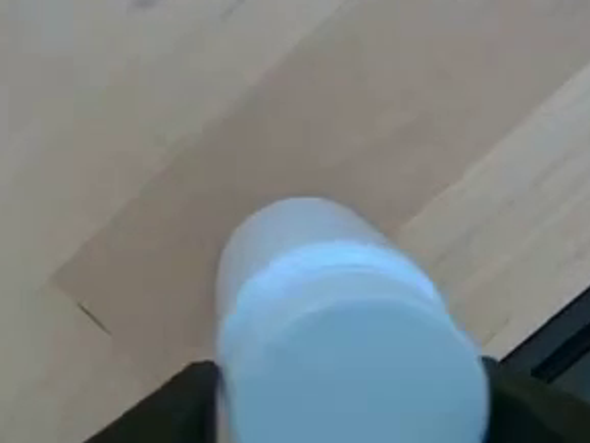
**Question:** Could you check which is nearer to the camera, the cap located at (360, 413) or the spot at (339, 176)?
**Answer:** the cap located at (360, 413)

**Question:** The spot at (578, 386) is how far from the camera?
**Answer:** around 18.5 cm

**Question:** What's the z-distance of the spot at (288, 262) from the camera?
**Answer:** around 10.3 cm

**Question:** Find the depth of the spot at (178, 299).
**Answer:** around 16.4 cm

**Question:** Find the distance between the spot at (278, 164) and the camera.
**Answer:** around 15.9 cm

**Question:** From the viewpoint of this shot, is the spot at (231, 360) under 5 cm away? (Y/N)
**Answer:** N

